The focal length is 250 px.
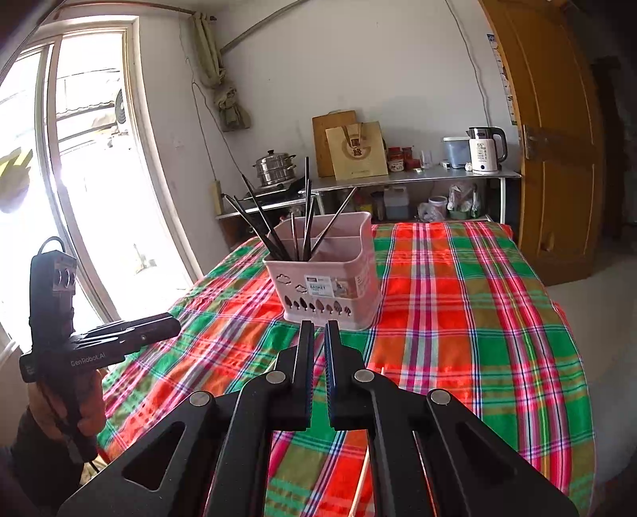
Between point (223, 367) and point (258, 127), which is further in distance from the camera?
point (258, 127)

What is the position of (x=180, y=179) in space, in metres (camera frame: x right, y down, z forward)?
(-0.844, -0.539, 1.280)

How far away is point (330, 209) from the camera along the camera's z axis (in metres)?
1.443

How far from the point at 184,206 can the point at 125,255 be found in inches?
95.90

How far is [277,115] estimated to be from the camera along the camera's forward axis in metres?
1.545

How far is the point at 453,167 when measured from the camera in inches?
46.16

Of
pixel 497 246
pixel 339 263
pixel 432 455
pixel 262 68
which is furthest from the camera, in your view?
pixel 262 68

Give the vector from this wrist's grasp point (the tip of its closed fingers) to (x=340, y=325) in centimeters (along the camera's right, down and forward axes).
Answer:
(3.4, 4.8, 21.9)

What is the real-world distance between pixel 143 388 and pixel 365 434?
0.351 meters

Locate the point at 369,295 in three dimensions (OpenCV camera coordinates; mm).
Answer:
(74, 40, 337)

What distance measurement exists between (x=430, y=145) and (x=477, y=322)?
1449 mm

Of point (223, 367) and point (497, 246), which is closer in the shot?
point (223, 367)

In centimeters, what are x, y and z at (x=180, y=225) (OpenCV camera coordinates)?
(-83.8, -25.8, 133.1)

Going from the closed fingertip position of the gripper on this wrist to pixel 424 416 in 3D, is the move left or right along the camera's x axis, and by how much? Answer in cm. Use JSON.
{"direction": "right", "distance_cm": 3.2}

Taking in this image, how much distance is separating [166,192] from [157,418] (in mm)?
1379

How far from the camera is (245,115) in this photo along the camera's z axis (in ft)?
5.188

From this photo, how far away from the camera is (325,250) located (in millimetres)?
348

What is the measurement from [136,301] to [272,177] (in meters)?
2.254

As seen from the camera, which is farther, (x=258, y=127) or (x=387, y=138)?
(x=258, y=127)

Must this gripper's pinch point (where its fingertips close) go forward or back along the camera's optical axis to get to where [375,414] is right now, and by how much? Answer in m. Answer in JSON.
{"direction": "back", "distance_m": 0.071}

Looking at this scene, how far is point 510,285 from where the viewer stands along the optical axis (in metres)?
0.310

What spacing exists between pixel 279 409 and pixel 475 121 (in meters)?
1.768

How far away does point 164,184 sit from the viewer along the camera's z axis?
3.963 feet

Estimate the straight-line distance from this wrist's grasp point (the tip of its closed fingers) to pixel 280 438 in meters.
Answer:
0.172

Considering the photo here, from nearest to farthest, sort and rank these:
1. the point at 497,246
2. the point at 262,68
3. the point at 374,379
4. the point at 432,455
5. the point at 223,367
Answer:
the point at 432,455 → the point at 374,379 → the point at 223,367 → the point at 497,246 → the point at 262,68

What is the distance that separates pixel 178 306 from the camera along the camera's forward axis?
51.2 cm

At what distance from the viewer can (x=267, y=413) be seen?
0.201 ft
